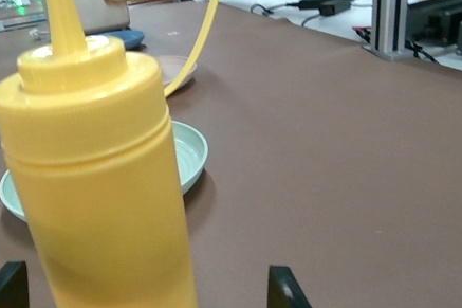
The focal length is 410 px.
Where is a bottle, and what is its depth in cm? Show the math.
Location: (103, 219)
Edges: (17, 187), (177, 160)
Size in the image = sqrt((177 - 17)**2 + (187 - 160)**2) = 162 px
Real size ~ 5.4 cm
Distance = focal length * real size / size in the image = 410 * 5.4 / 162 = 13.7 cm
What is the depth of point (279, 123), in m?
0.482
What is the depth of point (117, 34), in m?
1.105
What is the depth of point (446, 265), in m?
0.253
